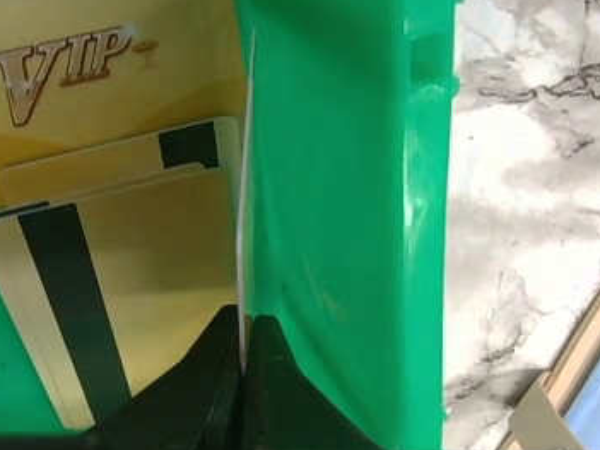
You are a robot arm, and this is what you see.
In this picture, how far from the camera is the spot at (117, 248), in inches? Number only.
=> 6.3
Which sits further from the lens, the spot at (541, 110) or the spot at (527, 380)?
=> spot at (527, 380)
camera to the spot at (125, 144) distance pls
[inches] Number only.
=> 5.8
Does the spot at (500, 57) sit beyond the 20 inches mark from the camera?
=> no
